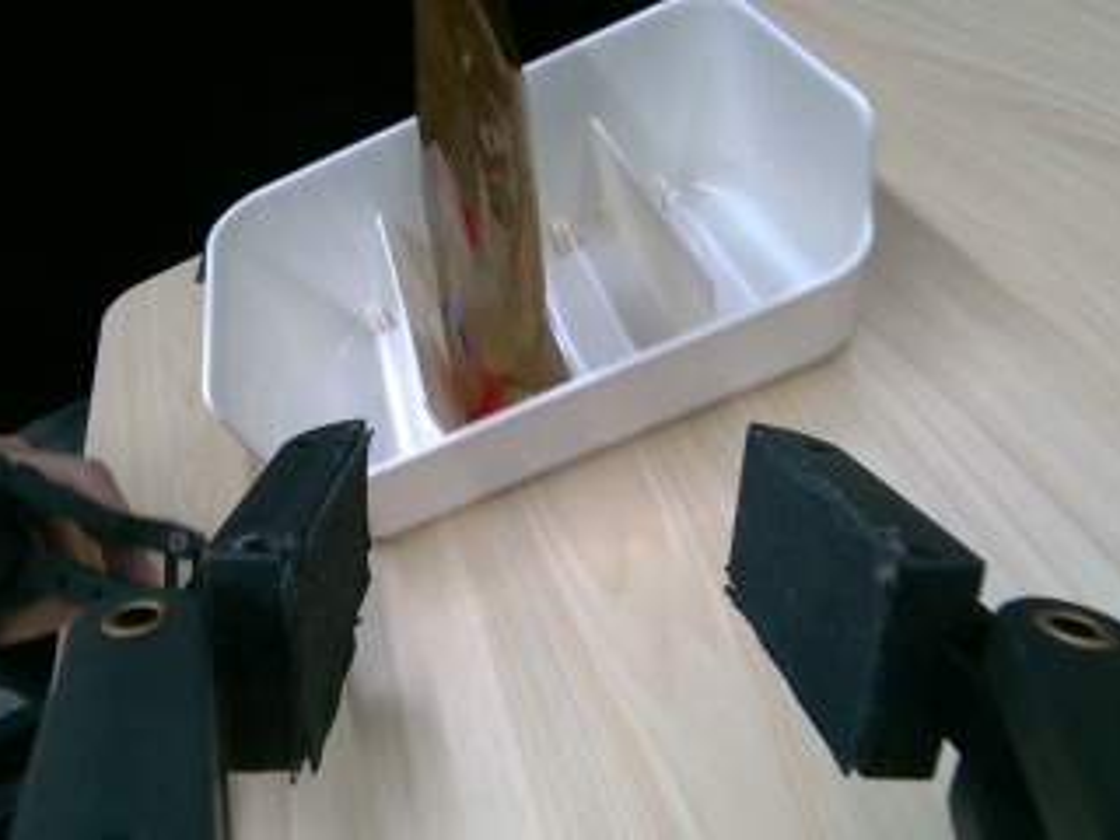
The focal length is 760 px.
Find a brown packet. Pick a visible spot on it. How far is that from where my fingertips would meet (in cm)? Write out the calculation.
Where the fingertips would meet: pixel (538, 478), depth ~ 11.2 cm
Brown packet: pixel (509, 362), depth ~ 27.5 cm
Ahead = object depth - fingertip depth = 27.5 - 11.2 = 16.3 cm
Right of the fingertips ~ 0.3 cm
Down from the fingertips ~ -3.0 cm
Distance = sqrt(ahead**2 + right**2 + down**2) = sqrt(16.3**2 + 0.3**2 + (-3.0)**2) = 16.6 cm
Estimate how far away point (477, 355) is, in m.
0.276
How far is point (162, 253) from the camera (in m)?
1.191
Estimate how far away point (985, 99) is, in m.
0.343
